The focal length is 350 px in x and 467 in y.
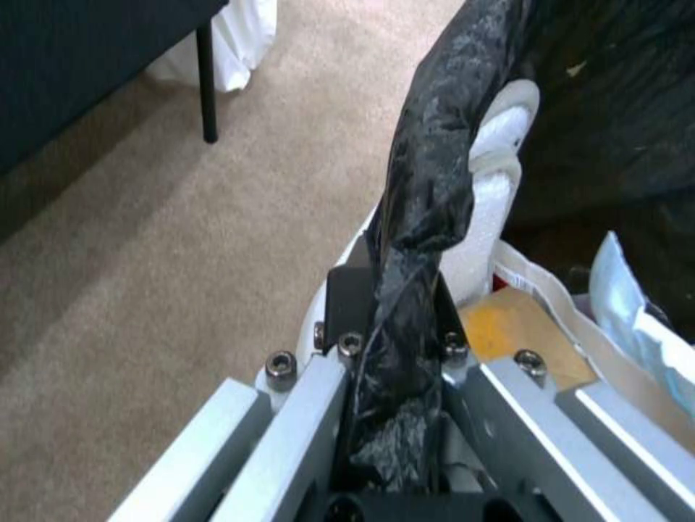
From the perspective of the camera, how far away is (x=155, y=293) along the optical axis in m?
0.498

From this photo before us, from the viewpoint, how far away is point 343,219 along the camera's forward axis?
0.642 m

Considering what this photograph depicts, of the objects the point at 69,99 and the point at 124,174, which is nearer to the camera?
the point at 69,99

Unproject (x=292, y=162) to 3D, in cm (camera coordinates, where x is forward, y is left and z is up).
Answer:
(68.3, 10.1, 13.9)

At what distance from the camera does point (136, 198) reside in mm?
566

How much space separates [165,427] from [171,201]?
27.7 centimetres

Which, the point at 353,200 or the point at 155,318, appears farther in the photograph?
the point at 353,200

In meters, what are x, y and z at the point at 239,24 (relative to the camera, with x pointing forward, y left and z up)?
(0.617, 0.182, 0.305)

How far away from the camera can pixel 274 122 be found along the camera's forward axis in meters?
0.725

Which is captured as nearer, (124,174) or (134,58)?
(134,58)

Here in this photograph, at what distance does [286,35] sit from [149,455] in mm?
764

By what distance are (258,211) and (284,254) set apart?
0.264 feet

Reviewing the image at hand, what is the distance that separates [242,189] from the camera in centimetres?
62.2

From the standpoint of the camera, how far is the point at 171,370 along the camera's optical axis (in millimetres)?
455

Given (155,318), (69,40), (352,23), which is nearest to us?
(69,40)

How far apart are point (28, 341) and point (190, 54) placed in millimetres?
444

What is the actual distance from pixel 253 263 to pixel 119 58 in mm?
260

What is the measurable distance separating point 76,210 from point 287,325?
0.343m

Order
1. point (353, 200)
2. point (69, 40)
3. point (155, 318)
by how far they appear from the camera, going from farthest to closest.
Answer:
point (353, 200) → point (155, 318) → point (69, 40)

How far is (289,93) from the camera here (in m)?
0.783

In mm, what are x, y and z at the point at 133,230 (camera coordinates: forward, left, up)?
(538, 320, 31)

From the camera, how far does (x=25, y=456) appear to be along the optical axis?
0.380 meters

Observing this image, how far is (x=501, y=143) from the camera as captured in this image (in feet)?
0.500
